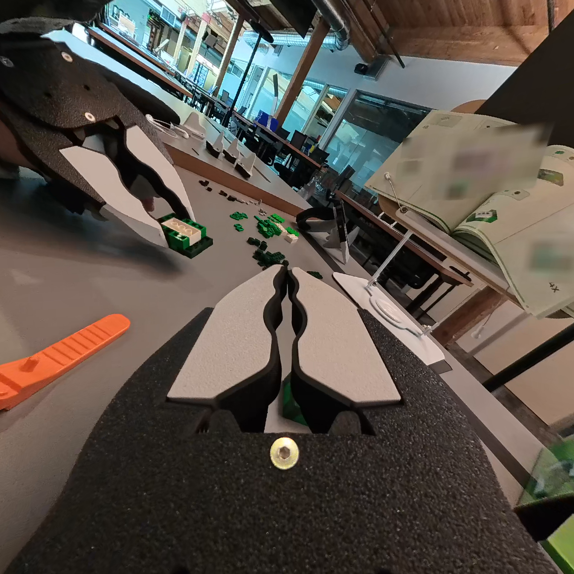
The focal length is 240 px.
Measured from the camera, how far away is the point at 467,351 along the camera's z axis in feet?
10.294

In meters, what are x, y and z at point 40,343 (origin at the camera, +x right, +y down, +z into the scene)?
(-0.134, 0.030, 0.131)

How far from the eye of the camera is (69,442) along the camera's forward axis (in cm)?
10.7

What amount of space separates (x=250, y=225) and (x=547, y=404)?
12.677 feet

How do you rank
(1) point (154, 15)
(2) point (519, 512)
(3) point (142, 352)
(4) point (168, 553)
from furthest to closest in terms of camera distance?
(1) point (154, 15), (2) point (519, 512), (3) point (142, 352), (4) point (168, 553)

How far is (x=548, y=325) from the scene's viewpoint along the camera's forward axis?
2.651 meters

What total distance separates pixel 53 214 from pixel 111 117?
0.318 feet

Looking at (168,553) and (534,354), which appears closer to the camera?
(168,553)

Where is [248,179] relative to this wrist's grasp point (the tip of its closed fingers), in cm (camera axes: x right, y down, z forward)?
(-9.7, -26.3, 46.9)

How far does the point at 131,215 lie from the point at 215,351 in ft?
0.565

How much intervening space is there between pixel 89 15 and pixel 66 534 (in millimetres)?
241

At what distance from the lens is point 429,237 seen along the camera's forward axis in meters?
0.394

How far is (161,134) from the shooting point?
19.36 inches

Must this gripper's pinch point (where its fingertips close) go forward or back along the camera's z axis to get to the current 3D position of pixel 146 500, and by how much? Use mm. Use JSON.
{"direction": "back", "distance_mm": 100}

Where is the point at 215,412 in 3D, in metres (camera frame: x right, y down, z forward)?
(-0.018, 0.031, 0.060)

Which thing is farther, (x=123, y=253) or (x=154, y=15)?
(x=154, y=15)

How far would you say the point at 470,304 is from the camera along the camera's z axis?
2084 millimetres

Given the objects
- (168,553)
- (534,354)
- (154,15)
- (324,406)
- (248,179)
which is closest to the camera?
(168,553)

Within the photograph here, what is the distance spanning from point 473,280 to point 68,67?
3.380 m

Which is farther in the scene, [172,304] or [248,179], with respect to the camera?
[248,179]

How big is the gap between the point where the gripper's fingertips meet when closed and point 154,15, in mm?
7734

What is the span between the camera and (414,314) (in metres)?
3.312

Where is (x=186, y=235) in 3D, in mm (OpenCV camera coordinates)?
(-92, -47, 222)

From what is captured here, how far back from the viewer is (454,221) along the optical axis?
0.372 meters

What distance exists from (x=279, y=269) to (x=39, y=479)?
0.423 ft

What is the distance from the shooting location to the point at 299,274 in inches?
4.58

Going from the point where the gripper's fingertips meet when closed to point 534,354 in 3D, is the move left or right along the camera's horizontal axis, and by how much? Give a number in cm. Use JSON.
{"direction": "right", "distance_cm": 113.0}
